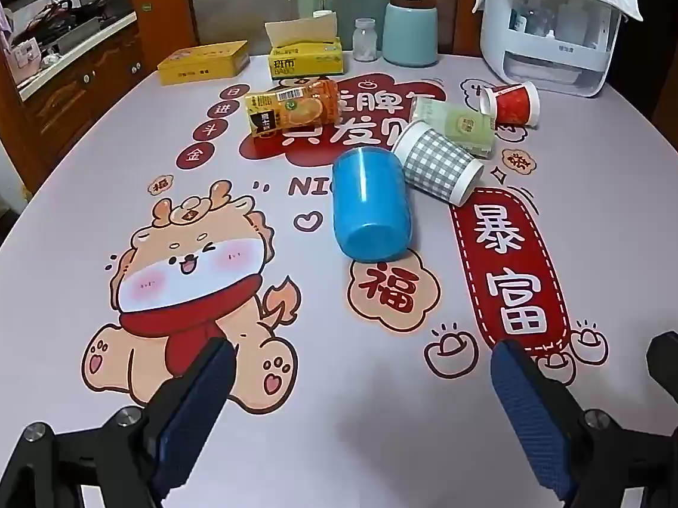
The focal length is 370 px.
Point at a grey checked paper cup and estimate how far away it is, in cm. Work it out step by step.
Pixel: (438, 167)
Endpoints: (398, 139), (471, 191)
Size in pixels = sqrt((471 - 398)^2 + (191 - 139)^2) = 90 px
True size: about 9.2 cm
Depth = focal length * true size / size in pixels = 370 * 9.2 / 90 = 37.8 cm
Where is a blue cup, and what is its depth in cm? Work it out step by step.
Pixel: (372, 213)
Endpoints: (334, 206), (408, 203)
Size in pixels = sqrt((408 - 334)^2 + (206 - 203)^2) = 74 px
True size: about 6.6 cm
Depth = focal length * true size / size in pixels = 370 * 6.6 / 74 = 33.0 cm
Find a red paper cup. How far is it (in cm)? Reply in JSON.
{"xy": [515, 105], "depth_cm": 47.5}
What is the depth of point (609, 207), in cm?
39.8
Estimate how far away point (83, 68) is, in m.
1.169
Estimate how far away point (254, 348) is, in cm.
28.2
